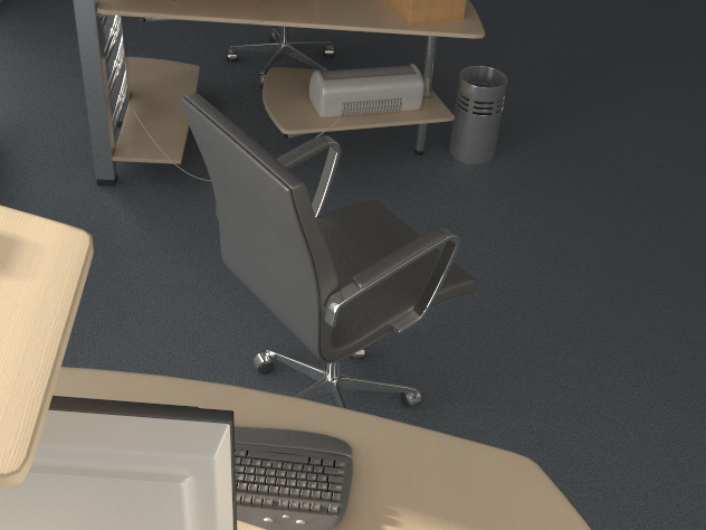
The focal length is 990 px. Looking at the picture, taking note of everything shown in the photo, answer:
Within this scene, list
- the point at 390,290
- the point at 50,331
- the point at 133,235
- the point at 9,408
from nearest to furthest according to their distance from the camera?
the point at 9,408 < the point at 50,331 < the point at 390,290 < the point at 133,235

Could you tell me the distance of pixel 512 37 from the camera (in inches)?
217

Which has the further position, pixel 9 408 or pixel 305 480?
pixel 305 480

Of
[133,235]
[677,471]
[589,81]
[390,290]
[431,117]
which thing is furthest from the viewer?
[589,81]

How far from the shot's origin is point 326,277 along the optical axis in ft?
7.96

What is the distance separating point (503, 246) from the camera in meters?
3.89

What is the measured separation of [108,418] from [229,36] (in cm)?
422

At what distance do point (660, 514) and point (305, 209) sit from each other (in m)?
1.45

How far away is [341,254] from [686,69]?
127 inches

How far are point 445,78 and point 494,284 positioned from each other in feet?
5.52

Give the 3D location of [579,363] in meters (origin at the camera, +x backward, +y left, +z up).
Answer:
(-3.36, -0.78, -0.34)

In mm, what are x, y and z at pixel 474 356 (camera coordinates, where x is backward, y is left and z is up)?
(-3360, -415, -311)

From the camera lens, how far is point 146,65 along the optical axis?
15.1ft

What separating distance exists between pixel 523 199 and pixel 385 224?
135cm

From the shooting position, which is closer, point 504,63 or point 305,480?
point 305,480

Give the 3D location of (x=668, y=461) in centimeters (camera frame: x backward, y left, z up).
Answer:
(-301, -99, -61)

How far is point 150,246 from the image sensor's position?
12.3ft

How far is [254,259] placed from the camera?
268 cm

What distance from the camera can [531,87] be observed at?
5.03 meters

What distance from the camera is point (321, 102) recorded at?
157 inches

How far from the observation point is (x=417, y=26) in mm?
3712

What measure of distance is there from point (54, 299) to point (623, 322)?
273 cm

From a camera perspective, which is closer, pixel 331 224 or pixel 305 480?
pixel 305 480
